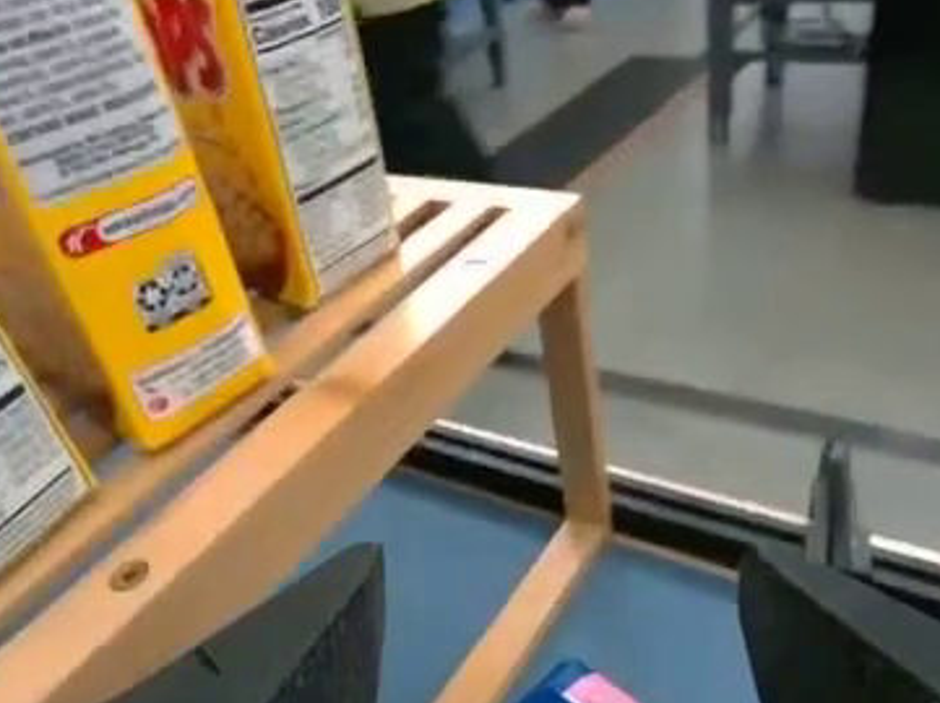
Checking alignment with the yellow cereal box seen at (256, 35): does the arm go left or right?

left

Quick check: fingertips to the yellow cereal box seen at (256, 35), along the approach axis, how far?

approximately 122 mm

by how far is the yellow cereal box seen at (256, 35) above or below the gripper axis in the wrist cam image

up 76 mm

